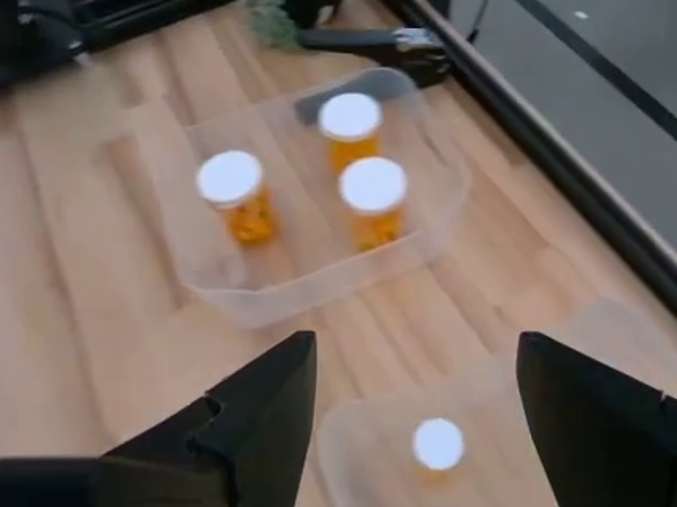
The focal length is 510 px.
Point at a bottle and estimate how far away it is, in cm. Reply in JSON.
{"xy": [230, 175], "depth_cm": 35.8}
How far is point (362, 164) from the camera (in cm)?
35.8
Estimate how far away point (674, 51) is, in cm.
169.1
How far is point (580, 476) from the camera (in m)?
0.082
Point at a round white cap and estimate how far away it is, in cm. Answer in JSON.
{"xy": [439, 446], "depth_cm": 26.8}
